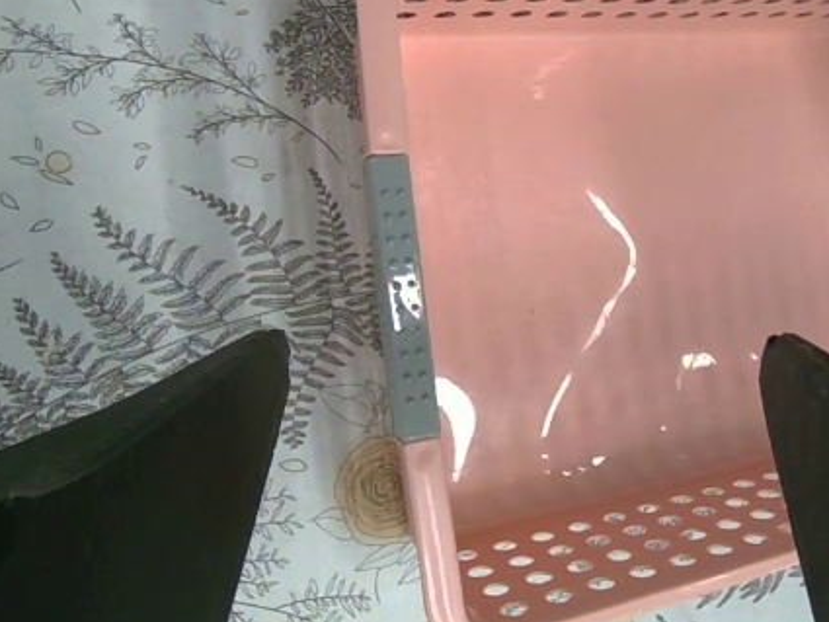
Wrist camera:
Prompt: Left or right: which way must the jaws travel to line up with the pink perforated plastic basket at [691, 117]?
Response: That's right.

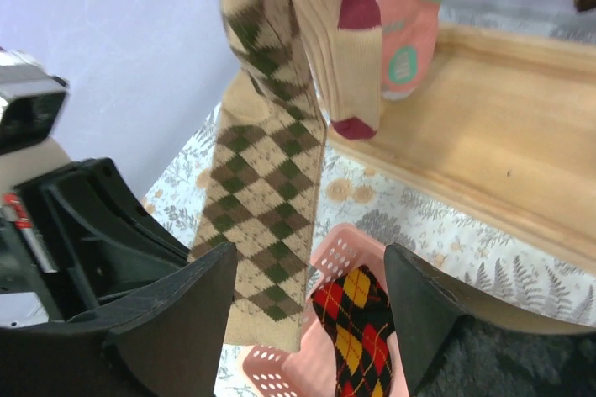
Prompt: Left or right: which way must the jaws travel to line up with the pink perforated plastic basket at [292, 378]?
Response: That's left.

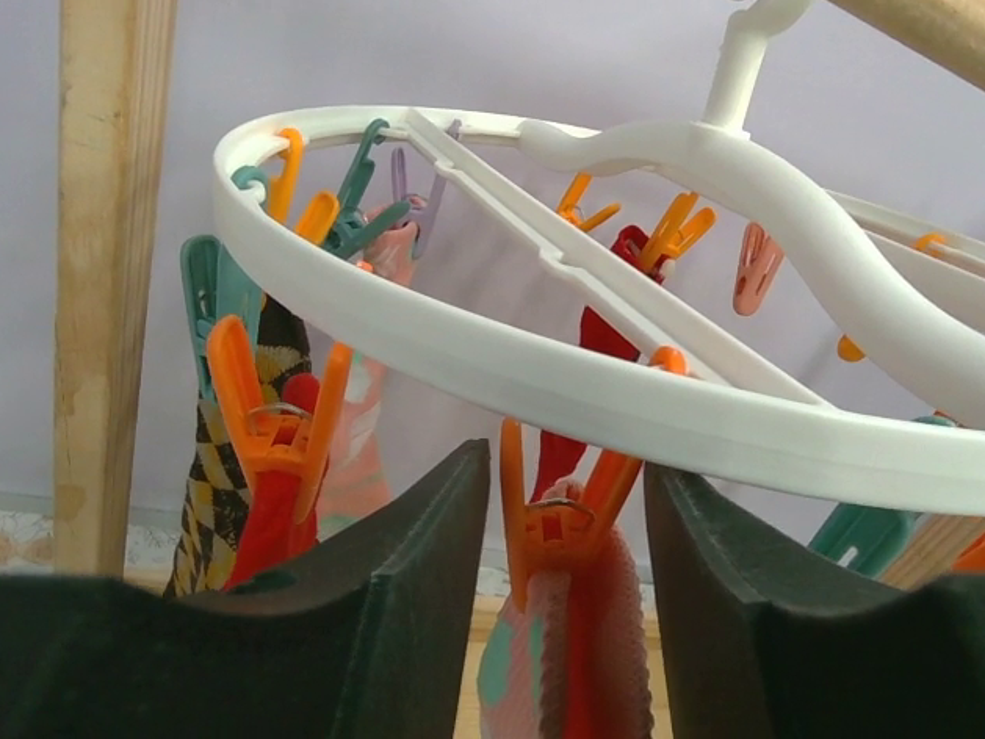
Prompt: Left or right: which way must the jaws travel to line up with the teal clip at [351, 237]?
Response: That's left.

